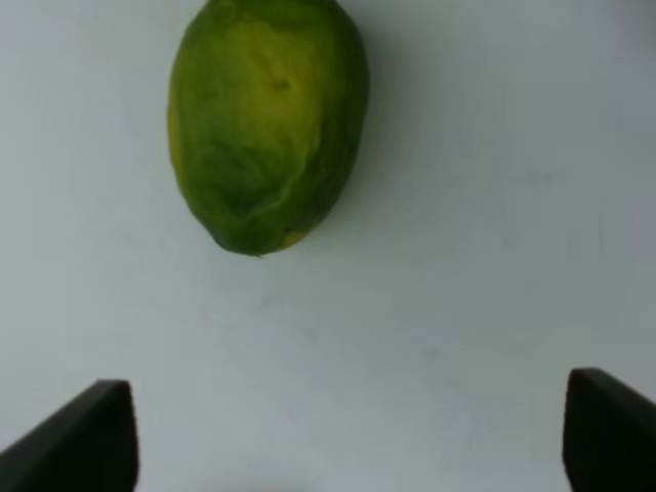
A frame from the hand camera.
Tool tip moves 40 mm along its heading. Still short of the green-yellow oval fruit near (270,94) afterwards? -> yes
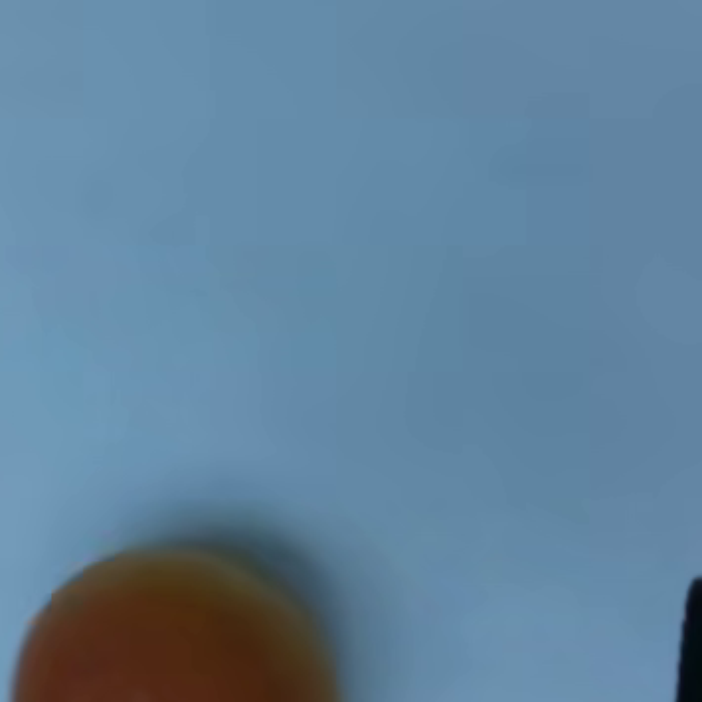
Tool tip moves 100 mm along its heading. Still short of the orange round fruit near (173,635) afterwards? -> no
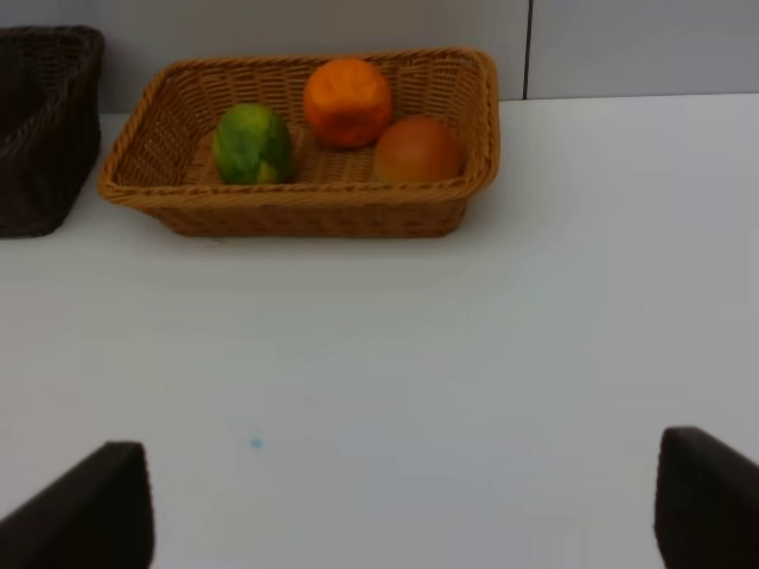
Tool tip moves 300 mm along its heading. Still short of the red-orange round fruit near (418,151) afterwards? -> yes
